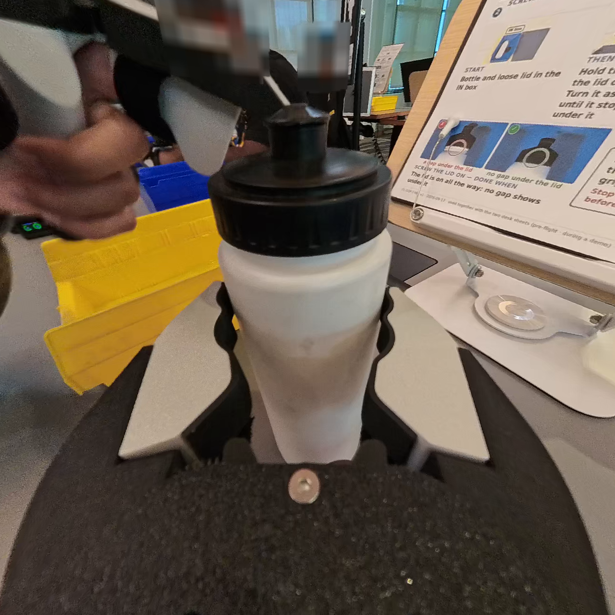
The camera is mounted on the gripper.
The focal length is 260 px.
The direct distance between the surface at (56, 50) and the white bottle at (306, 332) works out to 15.4 cm.
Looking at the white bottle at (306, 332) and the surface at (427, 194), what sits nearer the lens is the white bottle at (306, 332).
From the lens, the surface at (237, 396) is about 7.2 cm away.
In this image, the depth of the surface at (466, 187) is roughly 23.1 cm.
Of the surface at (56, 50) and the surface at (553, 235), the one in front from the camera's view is the surface at (56, 50).
